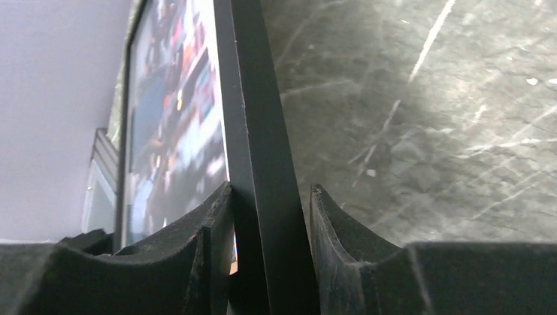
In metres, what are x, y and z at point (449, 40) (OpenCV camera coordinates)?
(0.118, -0.080, 0.217)

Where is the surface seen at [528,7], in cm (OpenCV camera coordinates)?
(15.0, -9.0, 18.6)

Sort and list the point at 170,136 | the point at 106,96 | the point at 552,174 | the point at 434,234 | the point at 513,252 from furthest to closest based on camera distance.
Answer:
the point at 106,96 → the point at 170,136 → the point at 434,234 → the point at 552,174 → the point at 513,252

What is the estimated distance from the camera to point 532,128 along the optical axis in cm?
18.8

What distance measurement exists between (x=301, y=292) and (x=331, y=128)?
19.3 cm

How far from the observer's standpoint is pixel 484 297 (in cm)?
3.0

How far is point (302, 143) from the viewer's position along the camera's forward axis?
31.1 cm

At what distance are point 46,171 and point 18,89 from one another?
178 millimetres

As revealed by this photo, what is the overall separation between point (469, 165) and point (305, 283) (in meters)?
0.16

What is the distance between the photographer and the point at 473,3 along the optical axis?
0.20 metres

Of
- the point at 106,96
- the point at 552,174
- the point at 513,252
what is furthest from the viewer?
the point at 106,96

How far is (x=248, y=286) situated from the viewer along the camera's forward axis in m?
0.12

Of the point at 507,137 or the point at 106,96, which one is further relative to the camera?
the point at 106,96

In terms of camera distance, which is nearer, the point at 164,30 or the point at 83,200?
the point at 164,30

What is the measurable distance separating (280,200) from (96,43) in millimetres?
599

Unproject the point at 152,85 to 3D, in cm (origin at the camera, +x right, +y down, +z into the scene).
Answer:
(-13.2, -7.6, 34.3)

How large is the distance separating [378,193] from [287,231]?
15.9 cm

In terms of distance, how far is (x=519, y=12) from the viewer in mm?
189

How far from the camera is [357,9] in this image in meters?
0.26

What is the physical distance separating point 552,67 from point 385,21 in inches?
4.52

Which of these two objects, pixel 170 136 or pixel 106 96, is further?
pixel 106 96

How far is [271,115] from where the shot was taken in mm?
141

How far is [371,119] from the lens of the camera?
10.22 inches
